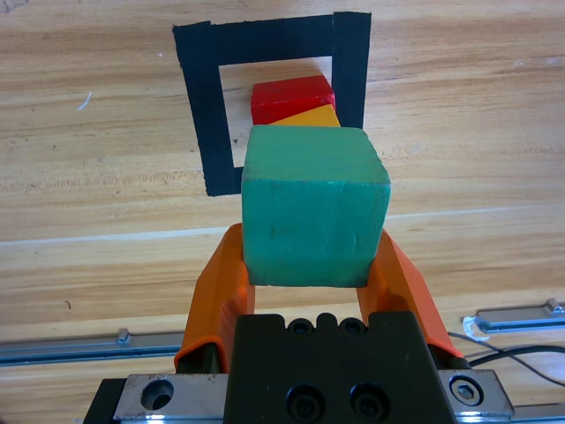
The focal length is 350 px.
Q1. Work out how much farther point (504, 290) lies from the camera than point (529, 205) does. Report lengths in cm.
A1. 5.2

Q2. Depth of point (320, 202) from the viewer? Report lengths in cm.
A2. 10.0

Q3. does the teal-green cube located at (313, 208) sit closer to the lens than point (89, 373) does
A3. Yes.

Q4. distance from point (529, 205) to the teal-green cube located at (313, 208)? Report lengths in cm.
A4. 22.7

